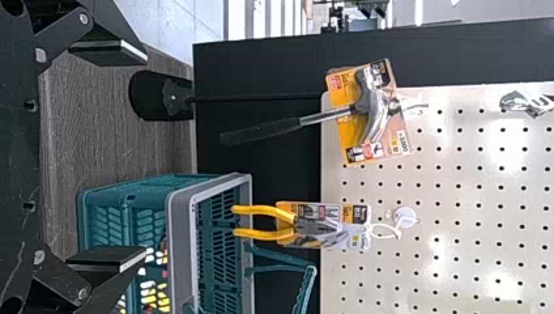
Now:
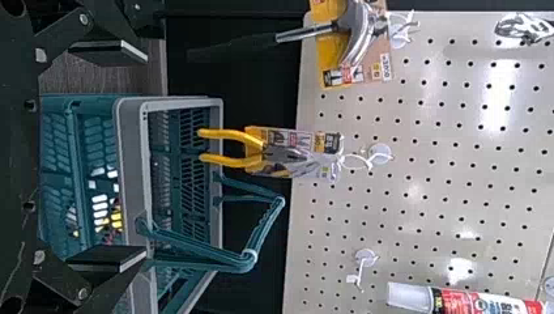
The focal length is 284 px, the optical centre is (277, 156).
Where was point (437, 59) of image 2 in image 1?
[448, 127]
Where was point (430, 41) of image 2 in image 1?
[439, 112]
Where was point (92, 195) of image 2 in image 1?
[140, 281]
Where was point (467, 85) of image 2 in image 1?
[480, 149]
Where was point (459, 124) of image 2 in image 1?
[479, 186]
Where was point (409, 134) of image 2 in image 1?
[431, 197]
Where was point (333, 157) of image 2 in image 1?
[362, 227]
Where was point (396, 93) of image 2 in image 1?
[414, 160]
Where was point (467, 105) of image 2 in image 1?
[483, 167]
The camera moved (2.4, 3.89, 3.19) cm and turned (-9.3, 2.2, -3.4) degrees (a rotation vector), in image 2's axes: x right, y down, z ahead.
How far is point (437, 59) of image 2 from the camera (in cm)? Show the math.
In image 1: (448, 127)
Lens distortion: small
Corrected for the turn = (448, 127) rotated by (9.3, -2.2, 3.4) degrees = (441, 91)
Parallax in y = 91 − 59 = 32 px
Pixels from centre = 91 − 156 = -65 px
Depth = (focal length × move down − pixels from centre × move ahead) ÷ parallax = (284 × 3.89 − (-65) × 3.19) ÷ 32 = (1104.76 − (-207.35)) ÷ 32 = 1312.11 ÷ 32 = 41.0 cm
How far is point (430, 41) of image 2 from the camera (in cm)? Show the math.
In image 1: (439, 112)
Lens distortion: small
Corrected for the turn = (439, 112) rotated by (9.3, -2.2, 3.4) degrees = (434, 74)
Parallax in y = 74 − 41 = 33 px
Pixels from centre = 74 − 156 = -82 px
Depth = (focal length × move down − pixels from centre × move ahead) ÷ parallax = (284 × 3.89 − (-82) × 3.19) ÷ 33 = (1104.76 − (-261.58)) ÷ 33 = 1366.34 ÷ 33 = 41.4 cm
